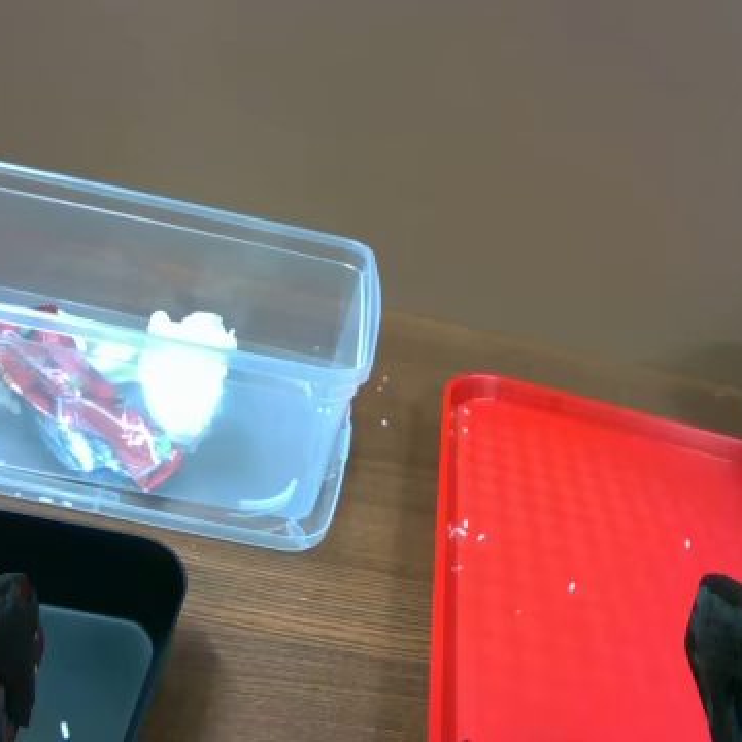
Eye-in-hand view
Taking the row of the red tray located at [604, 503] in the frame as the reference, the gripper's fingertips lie below it.
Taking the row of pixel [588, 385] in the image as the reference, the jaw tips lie below it.
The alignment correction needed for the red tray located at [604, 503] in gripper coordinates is 15 centimetres to the right and 19 centimetres down.
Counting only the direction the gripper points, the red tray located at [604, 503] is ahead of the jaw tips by 28 centimetres.
